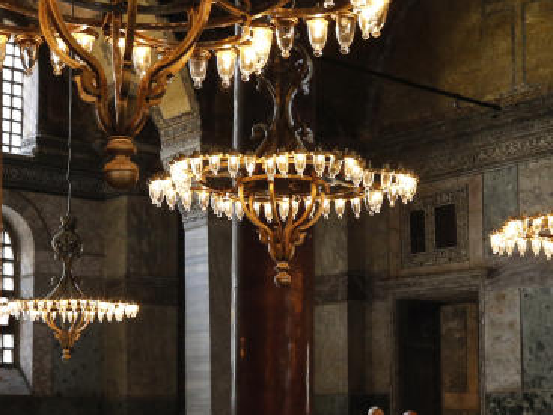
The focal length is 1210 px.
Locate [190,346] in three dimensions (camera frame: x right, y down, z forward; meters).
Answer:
(-1.25, 2.03, 17.84)

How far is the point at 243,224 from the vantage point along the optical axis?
30.9 feet

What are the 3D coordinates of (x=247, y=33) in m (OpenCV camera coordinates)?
(-0.13, -0.85, 6.11)

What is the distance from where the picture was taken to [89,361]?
67.3 ft

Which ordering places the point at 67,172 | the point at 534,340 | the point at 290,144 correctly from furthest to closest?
the point at 67,172 > the point at 534,340 > the point at 290,144

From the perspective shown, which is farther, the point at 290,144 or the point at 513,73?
the point at 513,73

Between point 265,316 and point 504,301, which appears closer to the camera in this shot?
point 265,316

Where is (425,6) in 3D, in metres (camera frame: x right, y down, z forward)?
(2.42, -3.23, 19.67)

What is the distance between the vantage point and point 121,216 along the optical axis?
20749 millimetres

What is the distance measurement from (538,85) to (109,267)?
25.9 ft

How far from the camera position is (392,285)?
1950 cm

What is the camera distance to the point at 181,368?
68.4ft

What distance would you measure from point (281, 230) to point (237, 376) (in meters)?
1.18

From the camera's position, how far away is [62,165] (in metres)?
20.8

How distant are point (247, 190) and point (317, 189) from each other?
0.52 m

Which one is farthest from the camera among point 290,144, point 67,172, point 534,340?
point 67,172

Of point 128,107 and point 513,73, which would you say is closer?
point 128,107

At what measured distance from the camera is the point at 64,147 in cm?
2092

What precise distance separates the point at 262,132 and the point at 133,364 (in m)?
11.8

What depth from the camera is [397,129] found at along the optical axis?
2008cm

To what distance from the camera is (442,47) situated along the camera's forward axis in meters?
19.3

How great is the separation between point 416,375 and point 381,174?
1035 centimetres

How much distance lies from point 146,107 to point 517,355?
504 inches
